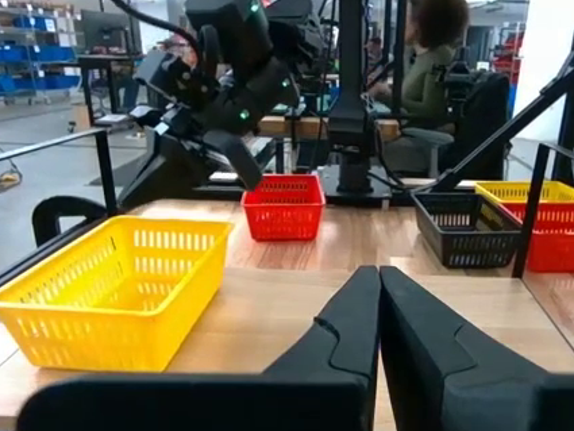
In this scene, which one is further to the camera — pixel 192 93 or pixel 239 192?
pixel 239 192

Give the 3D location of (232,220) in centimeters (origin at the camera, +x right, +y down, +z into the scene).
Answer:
(-8.3, 0.8, 71.1)

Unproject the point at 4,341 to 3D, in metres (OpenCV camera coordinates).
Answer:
(-0.252, 0.113, 0.429)

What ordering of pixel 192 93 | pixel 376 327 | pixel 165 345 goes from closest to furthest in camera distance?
pixel 376 327 → pixel 165 345 → pixel 192 93

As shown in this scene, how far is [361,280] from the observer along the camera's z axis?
0.093 metres

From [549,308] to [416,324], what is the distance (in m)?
0.460

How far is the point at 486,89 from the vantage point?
5.355ft

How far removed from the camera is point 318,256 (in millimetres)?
579

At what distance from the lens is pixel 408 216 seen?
2.307 feet

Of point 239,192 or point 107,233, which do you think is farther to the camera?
point 239,192

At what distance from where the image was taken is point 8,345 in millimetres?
425

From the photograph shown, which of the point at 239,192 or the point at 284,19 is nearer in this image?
the point at 284,19

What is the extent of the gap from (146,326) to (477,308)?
0.884ft

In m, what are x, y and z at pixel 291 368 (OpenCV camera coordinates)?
(0.001, 0.020, 0.059)

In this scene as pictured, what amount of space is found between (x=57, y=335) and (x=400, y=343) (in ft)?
1.022

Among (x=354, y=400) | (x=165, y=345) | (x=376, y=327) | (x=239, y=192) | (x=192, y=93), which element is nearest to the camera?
(x=354, y=400)

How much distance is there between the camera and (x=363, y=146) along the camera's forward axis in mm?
730

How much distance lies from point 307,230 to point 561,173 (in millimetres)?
457

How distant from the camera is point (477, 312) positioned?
0.366 meters

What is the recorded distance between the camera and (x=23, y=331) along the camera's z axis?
1.092 ft

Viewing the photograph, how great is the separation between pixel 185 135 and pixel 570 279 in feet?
1.555

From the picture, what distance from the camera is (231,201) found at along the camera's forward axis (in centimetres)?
80.1

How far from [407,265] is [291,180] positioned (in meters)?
0.268
